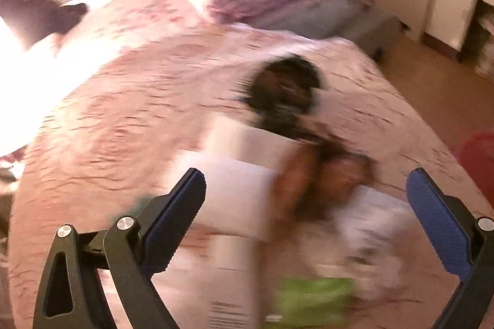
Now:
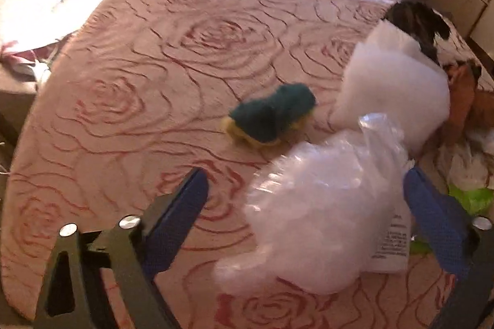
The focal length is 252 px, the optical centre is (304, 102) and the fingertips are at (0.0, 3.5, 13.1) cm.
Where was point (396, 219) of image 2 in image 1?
[227, 307]
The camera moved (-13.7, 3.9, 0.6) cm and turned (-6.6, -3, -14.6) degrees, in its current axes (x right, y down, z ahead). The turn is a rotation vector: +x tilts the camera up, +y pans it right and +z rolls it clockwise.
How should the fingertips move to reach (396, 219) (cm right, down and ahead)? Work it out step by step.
In image 1: (227, 307)
Lens distortion: too large to triangulate
Estimated depth: about 14.4 cm
Right of the camera: about 6.0 cm
Down from the camera: about 7.6 cm
From the fingertips = (right, down, depth) - fingertips = (6.0, 7.6, 14.4) - (0.0, 3.5, 13.1) = (6.0, 4.1, 1.3) cm
Would closing now pinch that exact spot? no
